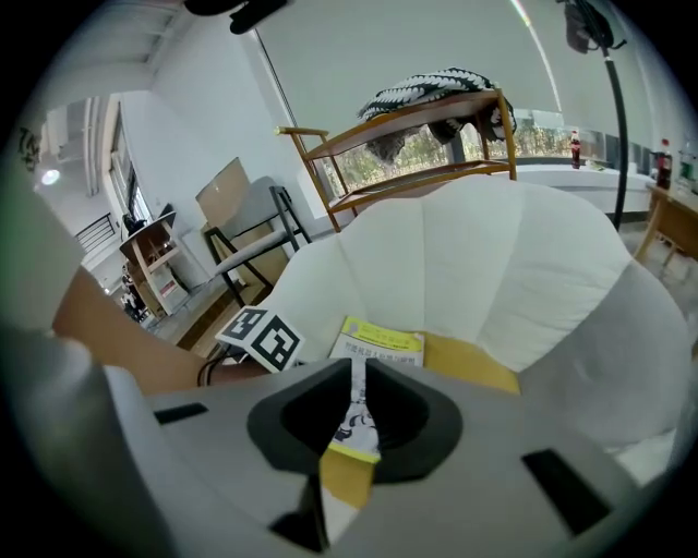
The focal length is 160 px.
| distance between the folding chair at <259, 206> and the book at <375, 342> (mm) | 1009 |
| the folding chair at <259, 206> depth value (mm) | 870 |
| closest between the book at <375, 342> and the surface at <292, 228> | book at <375, 342> |
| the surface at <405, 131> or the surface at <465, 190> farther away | surface at <405, 131> |
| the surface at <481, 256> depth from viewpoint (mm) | 292 |
